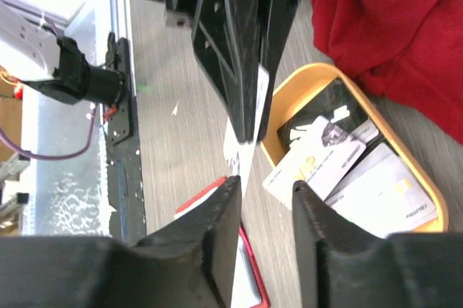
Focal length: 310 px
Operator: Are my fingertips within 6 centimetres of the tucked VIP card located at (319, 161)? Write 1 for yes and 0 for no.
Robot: 0
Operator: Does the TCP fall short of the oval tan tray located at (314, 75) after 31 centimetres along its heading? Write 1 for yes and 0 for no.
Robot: 0
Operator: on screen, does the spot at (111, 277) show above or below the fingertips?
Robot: below
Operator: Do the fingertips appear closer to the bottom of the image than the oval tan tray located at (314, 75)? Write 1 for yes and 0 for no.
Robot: 1
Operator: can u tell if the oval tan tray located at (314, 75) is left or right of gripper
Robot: right
